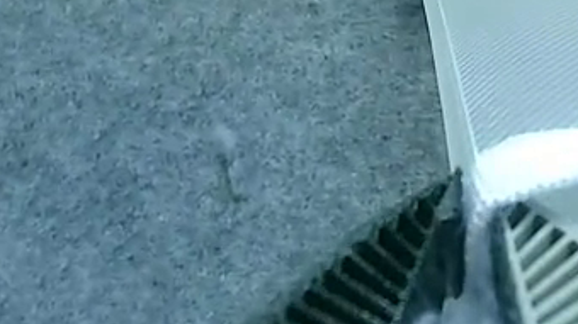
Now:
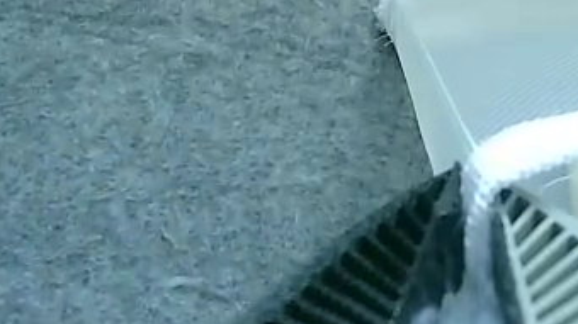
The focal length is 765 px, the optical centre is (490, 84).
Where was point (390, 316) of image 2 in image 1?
on the gripper
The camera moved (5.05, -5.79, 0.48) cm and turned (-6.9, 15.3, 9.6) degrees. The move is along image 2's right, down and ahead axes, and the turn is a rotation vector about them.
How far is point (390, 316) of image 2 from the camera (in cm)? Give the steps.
In image 1: it moves with the camera, so can't triangulate
Estimated depth ≈ 9.6 cm
